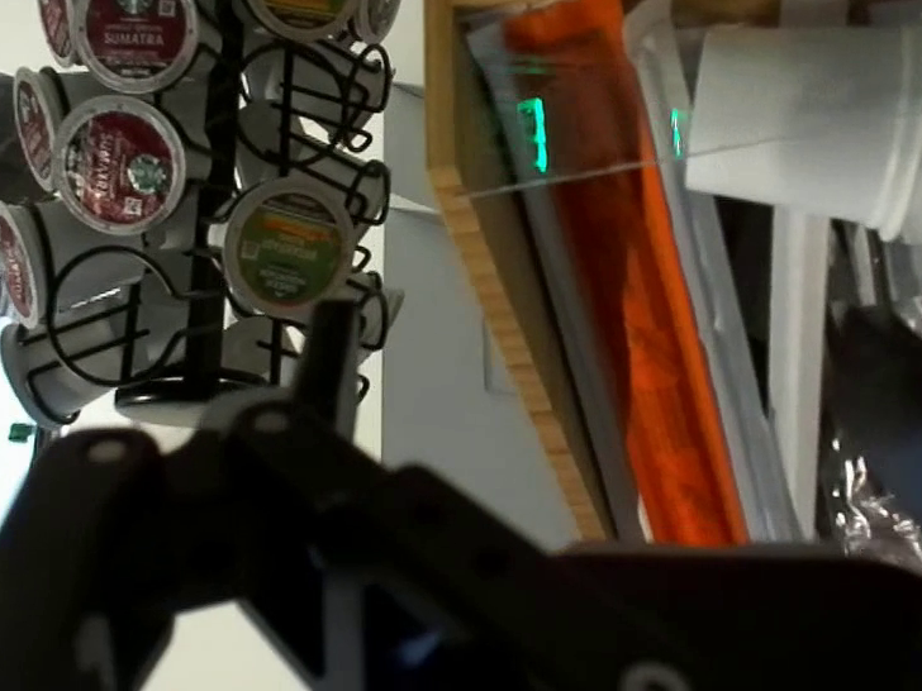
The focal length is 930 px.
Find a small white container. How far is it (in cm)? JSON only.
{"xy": [811, 119], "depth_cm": 18.7}
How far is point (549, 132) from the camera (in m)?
0.232
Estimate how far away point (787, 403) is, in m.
0.265
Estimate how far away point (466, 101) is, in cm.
22.0
